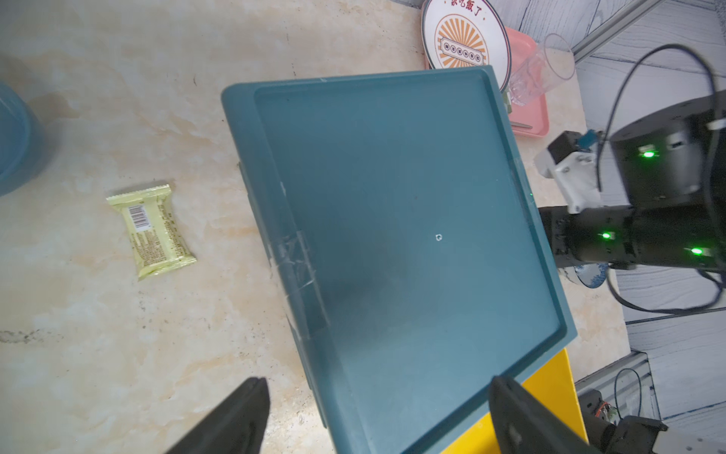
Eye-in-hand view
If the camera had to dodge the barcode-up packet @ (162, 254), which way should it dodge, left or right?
Right.
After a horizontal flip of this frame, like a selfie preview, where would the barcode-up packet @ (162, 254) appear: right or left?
Right.
